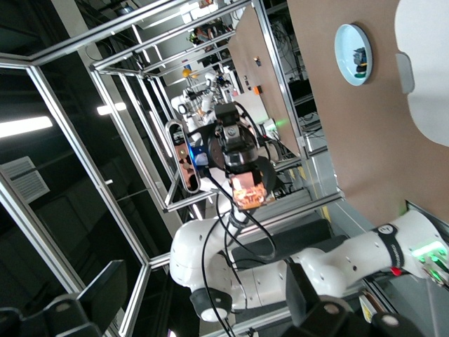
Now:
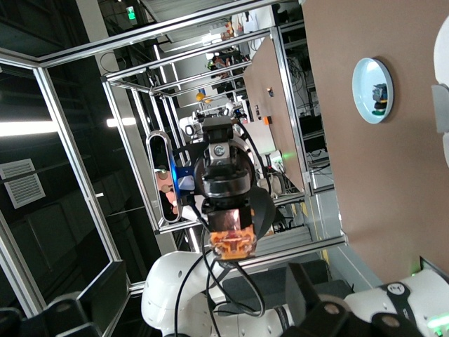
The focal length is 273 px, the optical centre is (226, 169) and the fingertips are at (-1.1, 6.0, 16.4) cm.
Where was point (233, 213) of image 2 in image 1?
[248, 175]
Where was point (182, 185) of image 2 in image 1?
[197, 162]
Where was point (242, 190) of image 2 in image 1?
[252, 159]
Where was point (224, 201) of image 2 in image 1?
[241, 167]
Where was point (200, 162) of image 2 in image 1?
[214, 141]
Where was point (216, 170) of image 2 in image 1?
[232, 146]
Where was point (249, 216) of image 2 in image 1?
[259, 176]
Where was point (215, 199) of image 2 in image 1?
[234, 167]
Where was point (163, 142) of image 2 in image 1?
[179, 129]
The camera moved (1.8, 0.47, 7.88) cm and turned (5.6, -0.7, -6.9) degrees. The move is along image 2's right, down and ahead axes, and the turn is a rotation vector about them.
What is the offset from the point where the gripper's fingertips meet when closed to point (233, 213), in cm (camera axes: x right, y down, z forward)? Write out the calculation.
In image 1: (248, 175)
Lens distortion: small
With the camera's turn undone = (248, 175) rotated by (-5.6, 0.7, 6.9) degrees = (249, 205)
Disparity in x = 249 - 233 = 16 px
Pixels from centre = 249 - 226 = 23 px
Depth = (focal length * move right - pixels from centre * move ahead) / disparity = (273 * 1.8 - 23 * 7.88) / 16 = (491.4 - 181.24) / 16 = 310.16 / 16 = 19.4 cm
Right of the camera = (x - centre x) * depth / focal length = (233 - 226) * 19.4 / 273 = 0.5 cm
Down from the camera = (y - centre y) * depth / focal length = (213 - 169) * 19.4 / 273 = 3.1 cm
Offset = (right, down, depth) - fingertips = (0.5, 3.1, 19.4) - (-1.1, 6.0, 16.4) = (1.6, -2.9, 3.0) cm
Between the fingers? no
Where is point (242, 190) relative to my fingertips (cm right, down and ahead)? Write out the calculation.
In image 1: (252, 159)
Lens distortion: small
With the camera's turn undone = (252, 159) rotated by (-5.6, 0.7, 6.9) degrees = (255, 189)
Disparity in x = 255 - 242 = 13 px
Pixels from centre = 255 - 226 = 29 px
Depth = (focal length * move right - pixels from centre * move ahead) / disparity = (273 * 1.8 - 29 * 7.88) / 13 = (491.4 - 228.52) / 13 = 262.88 / 13 = 20.2 cm
Right of the camera = (x - centre x) * depth / focal length = (242 - 226) * 20.2 / 273 = 1.2 cm
Down from the camera = (y - centre y) * depth / focal length = (190 - 169) * 20.2 / 273 = 1.6 cm
Offset = (right, down, depth) - fingertips = (1.2, 1.6, 20.2) - (-1.1, 6.0, 16.4) = (2.3, -4.4, 3.8) cm
Between the fingers? no
